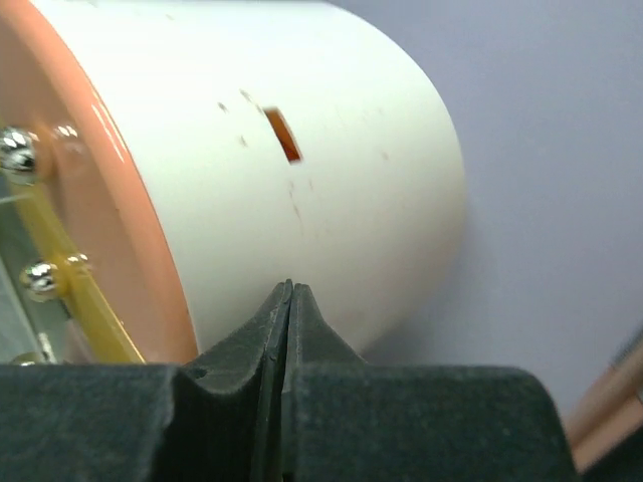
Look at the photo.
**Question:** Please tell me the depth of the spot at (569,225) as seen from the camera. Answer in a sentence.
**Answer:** The camera sees the spot at (569,225) at a depth of 23.2 cm.

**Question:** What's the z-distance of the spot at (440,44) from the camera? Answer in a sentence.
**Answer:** Judging by eye, the spot at (440,44) is 26.5 cm from the camera.

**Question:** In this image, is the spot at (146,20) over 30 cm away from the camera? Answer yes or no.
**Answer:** no

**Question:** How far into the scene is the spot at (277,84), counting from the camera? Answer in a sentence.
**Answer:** The estimated depth of the spot at (277,84) from the camera is 14.6 cm.

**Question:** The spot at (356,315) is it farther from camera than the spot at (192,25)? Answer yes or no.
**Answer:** yes

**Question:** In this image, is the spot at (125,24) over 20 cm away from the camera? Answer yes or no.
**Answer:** no

